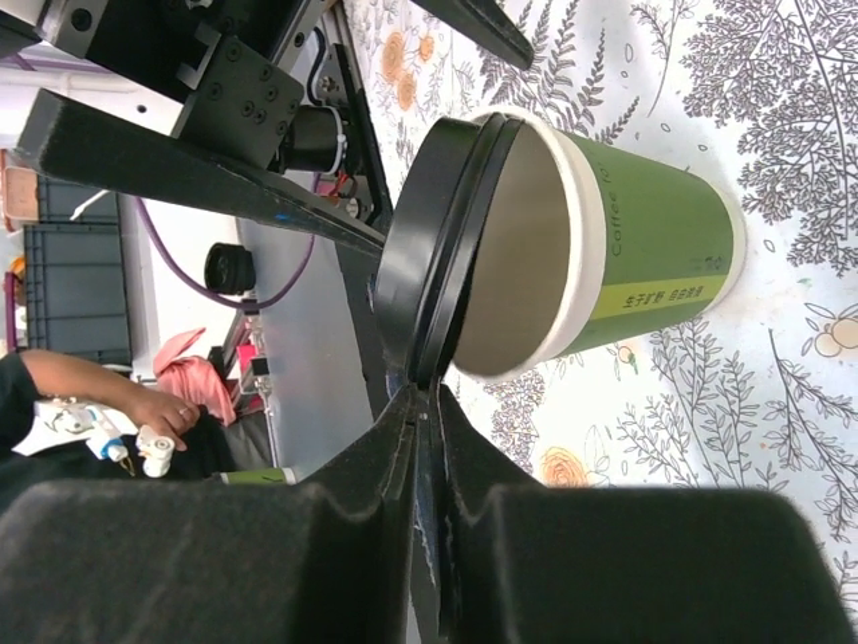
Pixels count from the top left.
If a hook dragged the lidless green cup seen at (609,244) horizontally until it lined up with the picture's centre, would it move left or right?

Left

Splitting the image down the middle and listing items per half, on which half's list, left or right, does the lidless green cup not appear?

Left

